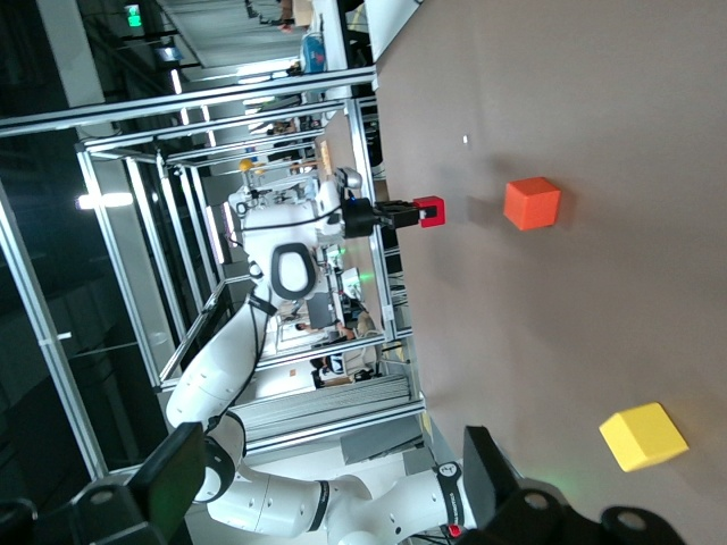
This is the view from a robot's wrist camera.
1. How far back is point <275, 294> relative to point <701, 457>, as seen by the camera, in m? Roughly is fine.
0.30 m.
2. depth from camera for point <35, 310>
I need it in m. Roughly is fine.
1.34 m.
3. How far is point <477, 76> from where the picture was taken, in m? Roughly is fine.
0.70 m.
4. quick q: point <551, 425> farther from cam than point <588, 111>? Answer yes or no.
Yes.
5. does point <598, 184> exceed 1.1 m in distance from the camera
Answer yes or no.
No.
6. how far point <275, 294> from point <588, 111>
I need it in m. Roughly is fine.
0.50 m.
